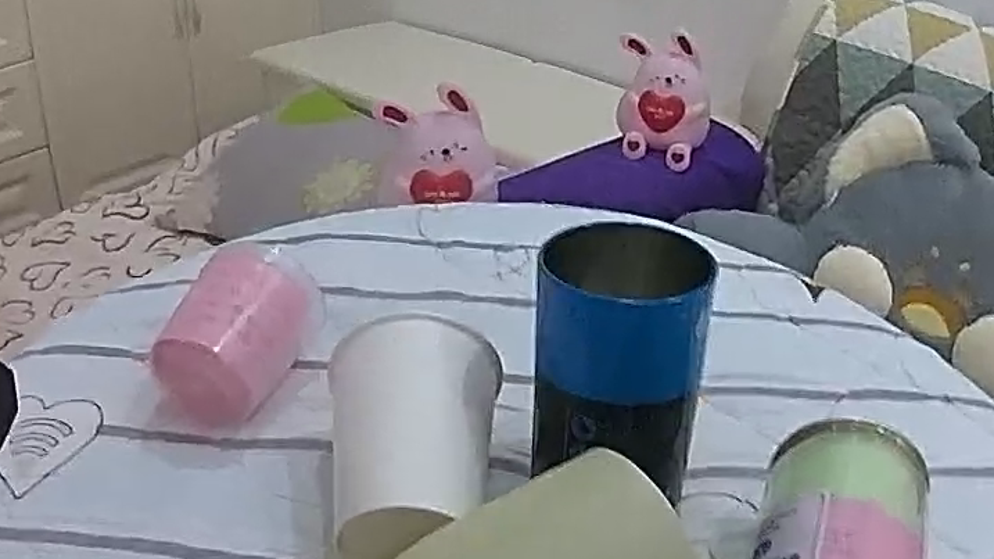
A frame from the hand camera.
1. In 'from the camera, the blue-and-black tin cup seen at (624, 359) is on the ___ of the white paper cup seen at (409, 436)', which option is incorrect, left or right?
left
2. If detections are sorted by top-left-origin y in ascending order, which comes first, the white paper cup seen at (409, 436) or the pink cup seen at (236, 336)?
the pink cup
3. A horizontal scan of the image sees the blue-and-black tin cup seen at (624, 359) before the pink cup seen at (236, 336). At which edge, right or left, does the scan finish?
left
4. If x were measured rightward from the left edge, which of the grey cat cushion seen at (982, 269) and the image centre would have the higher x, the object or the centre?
the object
